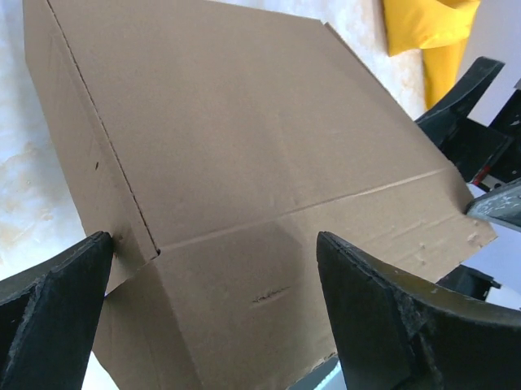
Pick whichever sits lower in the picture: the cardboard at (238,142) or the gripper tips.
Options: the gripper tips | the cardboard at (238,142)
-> the gripper tips
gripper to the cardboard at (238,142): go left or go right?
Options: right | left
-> right
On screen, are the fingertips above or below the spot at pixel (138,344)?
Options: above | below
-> above
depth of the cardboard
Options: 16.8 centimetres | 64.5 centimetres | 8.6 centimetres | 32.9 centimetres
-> 16.8 centimetres
